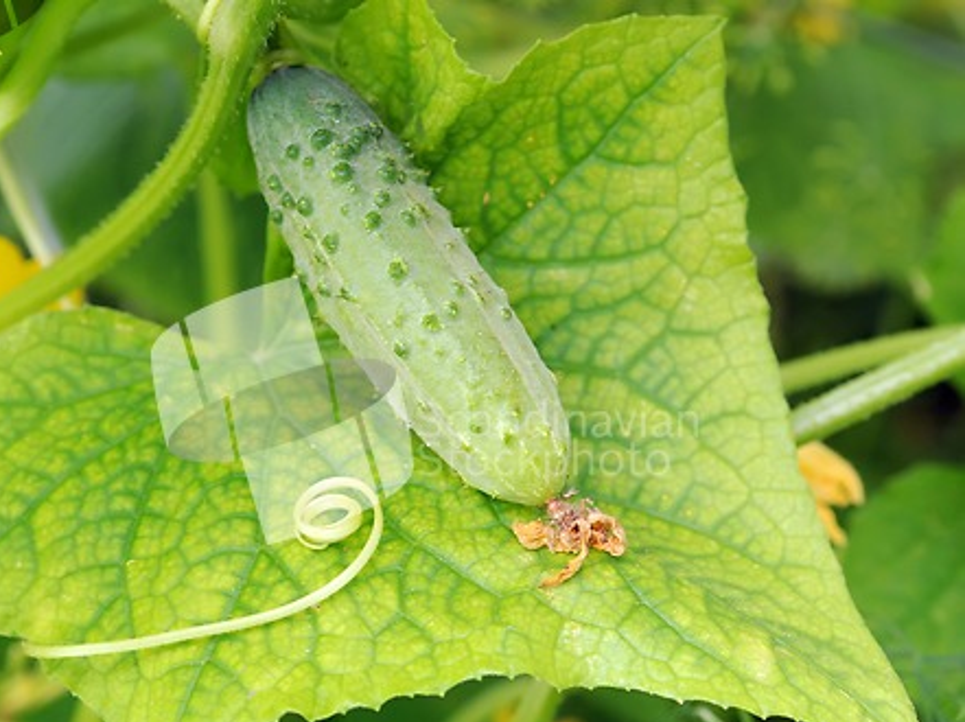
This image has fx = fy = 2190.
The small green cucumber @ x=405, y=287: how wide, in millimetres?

Approximately 28mm.

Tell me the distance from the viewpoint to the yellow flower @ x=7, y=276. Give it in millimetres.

Approximately 473mm.

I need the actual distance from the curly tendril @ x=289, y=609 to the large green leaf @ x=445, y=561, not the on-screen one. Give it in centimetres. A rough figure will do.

Approximately 3cm.

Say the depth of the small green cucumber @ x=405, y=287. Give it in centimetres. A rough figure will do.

Approximately 39cm.

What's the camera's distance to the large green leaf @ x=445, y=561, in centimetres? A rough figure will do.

Approximately 39cm.

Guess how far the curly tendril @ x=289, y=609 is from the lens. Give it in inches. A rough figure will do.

Approximately 15in.

